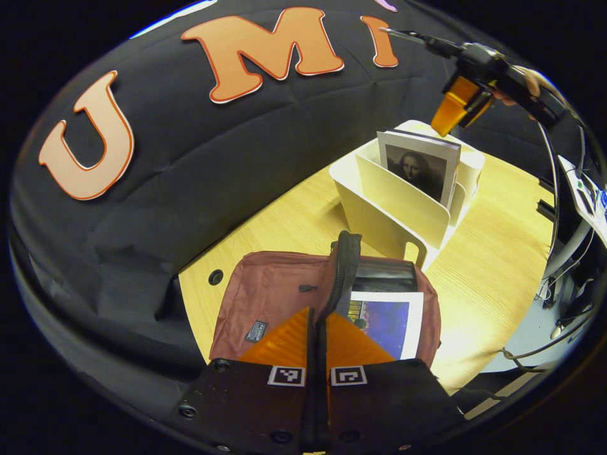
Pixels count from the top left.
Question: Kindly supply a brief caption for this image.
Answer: Gripper over a tabletop bag and organizer

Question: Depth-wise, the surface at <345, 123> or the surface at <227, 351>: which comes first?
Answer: surface at <227, 351>

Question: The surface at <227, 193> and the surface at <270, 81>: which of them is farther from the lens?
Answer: surface at <227, 193>

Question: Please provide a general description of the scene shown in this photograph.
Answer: A wide-angle view looks down on a light wooden table holding a reddish-brown bag and a white organizer with a dark portrait picture standing in it. Black fabric hangs behind the table, bearing large orange letters, and a gripper with orange fingers extends in from the bottom edge. Another device with an orange finger is visible at the upper right, near some cables.

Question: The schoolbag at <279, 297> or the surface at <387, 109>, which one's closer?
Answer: schoolbag at <279, 297>

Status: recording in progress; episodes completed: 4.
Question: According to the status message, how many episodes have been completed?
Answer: 4 episodes

